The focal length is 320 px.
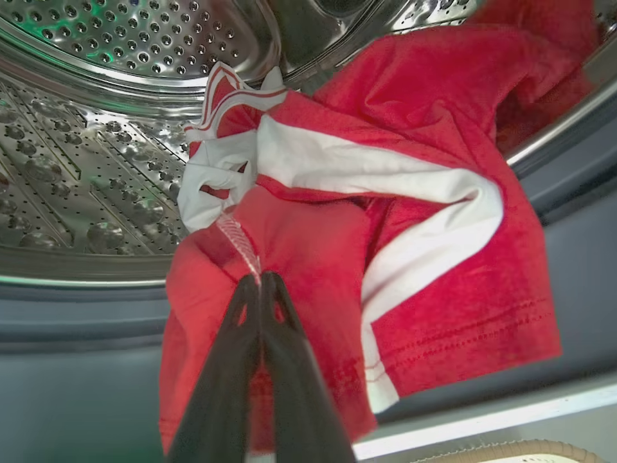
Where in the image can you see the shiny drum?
(53, 161)

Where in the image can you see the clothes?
(425, 193)

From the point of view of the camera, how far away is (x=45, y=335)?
0.111 meters

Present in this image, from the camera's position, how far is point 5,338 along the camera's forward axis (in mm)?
101

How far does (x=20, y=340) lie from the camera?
10.4 centimetres

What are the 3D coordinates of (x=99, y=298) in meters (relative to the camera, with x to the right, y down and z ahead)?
(-0.093, 0.030, 0.132)

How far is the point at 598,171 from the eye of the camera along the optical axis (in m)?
0.121

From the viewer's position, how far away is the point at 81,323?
0.122 metres

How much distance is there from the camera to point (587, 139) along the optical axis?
0.124 m

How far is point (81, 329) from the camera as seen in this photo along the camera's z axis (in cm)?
12.0

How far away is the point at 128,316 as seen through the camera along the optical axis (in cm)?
13.5
